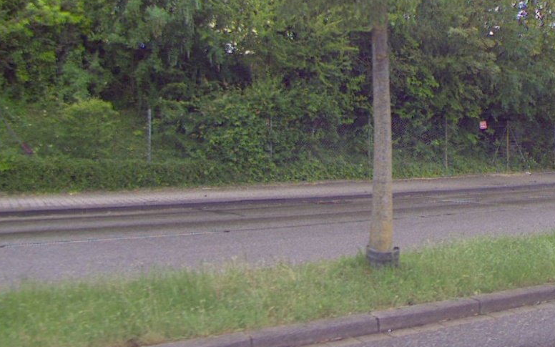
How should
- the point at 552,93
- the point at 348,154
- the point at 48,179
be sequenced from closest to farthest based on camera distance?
the point at 48,179 < the point at 348,154 < the point at 552,93

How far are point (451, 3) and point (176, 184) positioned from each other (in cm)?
1198

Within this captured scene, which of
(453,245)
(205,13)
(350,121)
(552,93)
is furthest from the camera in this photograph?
(552,93)

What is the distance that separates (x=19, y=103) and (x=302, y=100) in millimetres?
6479

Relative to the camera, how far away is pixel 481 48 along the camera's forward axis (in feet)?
64.9

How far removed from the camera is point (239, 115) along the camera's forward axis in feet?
55.4

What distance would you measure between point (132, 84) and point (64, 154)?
327 centimetres

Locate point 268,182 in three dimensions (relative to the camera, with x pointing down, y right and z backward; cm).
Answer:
(21, -17, -1679)

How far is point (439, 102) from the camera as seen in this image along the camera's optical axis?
2065 centimetres

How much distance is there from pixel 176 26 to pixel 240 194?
14.6ft

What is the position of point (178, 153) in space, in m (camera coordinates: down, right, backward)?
(-0.47, -2.23, -16.57)

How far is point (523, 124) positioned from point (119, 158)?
14411 mm

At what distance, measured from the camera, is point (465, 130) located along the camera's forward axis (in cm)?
2117

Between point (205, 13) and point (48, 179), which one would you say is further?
point (205, 13)

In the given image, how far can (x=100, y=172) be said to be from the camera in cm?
1537

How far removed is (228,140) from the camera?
54.8ft

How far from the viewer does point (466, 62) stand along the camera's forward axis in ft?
69.6

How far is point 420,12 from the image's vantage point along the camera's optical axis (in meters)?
22.5

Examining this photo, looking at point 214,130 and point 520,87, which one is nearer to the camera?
point 214,130

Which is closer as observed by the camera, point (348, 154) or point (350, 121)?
point (348, 154)

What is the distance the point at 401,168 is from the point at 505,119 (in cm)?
510

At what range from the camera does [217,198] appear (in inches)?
563

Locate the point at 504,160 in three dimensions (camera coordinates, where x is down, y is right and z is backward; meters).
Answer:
(-0.39, 7.44, -22.38)
